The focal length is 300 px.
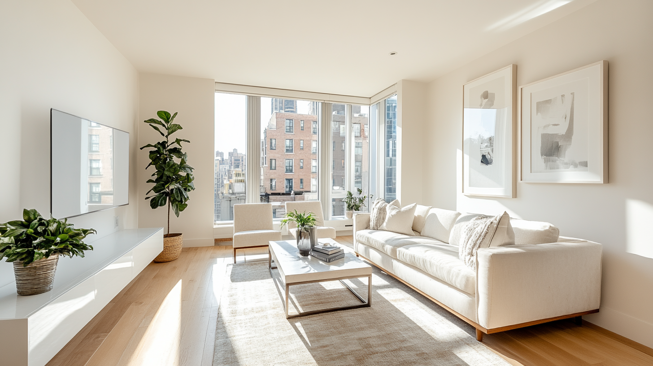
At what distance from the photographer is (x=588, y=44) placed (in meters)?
2.70

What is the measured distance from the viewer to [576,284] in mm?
2311

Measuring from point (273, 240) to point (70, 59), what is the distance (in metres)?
2.95

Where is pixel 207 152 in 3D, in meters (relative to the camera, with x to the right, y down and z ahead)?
(-1.98, -0.51, 5.03)

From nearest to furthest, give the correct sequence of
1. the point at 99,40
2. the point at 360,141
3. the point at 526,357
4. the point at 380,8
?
the point at 526,357
the point at 380,8
the point at 99,40
the point at 360,141

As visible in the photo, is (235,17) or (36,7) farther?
(235,17)

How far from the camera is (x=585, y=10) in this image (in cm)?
273

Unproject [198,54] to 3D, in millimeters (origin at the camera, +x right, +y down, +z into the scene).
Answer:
(-1711, -1711, 4043)

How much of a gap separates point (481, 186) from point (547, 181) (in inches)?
35.9

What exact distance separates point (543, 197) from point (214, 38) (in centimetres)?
401

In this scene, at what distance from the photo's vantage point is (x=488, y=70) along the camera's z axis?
3840 mm

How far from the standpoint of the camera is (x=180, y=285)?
331 centimetres

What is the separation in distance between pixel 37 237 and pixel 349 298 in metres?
2.36

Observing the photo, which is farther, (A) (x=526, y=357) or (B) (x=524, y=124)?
(B) (x=524, y=124)

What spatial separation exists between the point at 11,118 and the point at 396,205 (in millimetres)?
3935

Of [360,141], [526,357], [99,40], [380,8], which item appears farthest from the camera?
[360,141]

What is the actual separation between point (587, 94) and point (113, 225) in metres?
5.23

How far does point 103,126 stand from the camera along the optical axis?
321cm

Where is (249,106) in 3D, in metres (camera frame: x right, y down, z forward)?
(-1.43, -1.41, 5.59)

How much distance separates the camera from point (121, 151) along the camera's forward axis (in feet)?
12.4

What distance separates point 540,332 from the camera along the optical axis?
7.63 feet

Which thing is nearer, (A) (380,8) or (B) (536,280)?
(B) (536,280)

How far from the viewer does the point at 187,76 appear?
491cm
